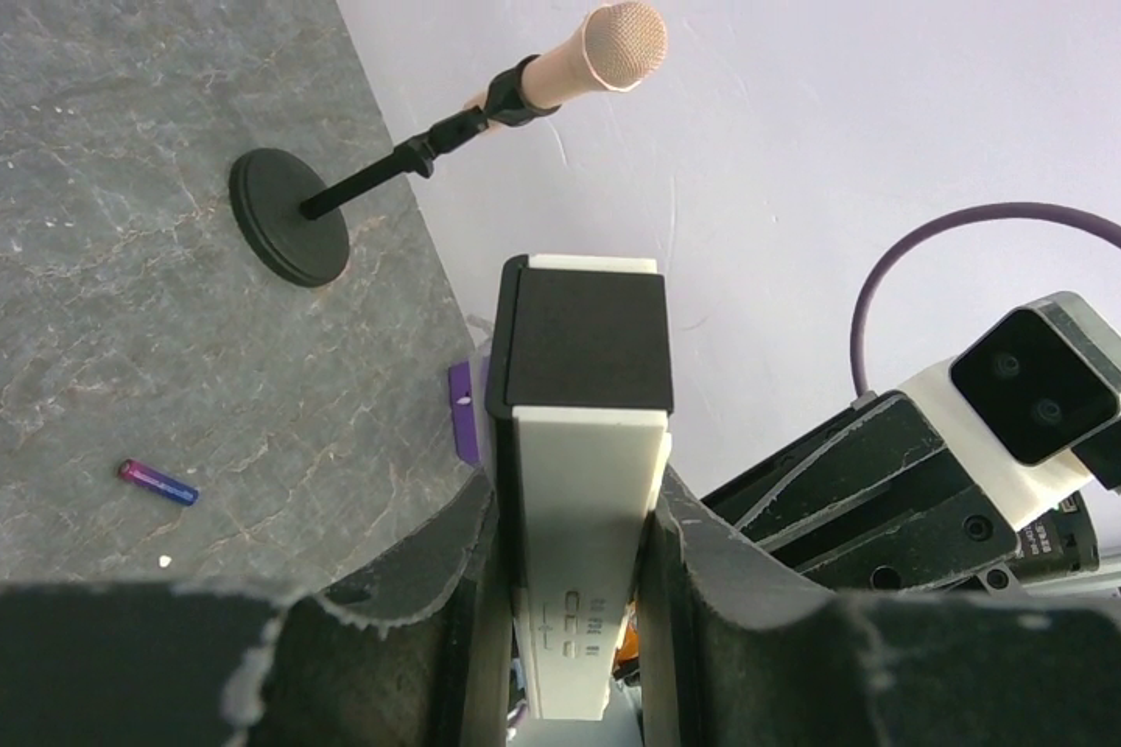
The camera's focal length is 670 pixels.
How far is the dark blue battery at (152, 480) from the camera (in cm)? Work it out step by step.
Real size ≈ 4.3 cm
Endpoints: (120, 465), (194, 500)
Size in the image = √((194 - 120)² + (500 - 465)²) = 82 px
Distance from the camera = focal length · real size / size in the image = 670 · 4.3 / 82 = 35.1 cm
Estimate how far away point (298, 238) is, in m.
0.529
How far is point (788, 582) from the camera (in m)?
0.077
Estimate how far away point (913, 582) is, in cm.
19.3
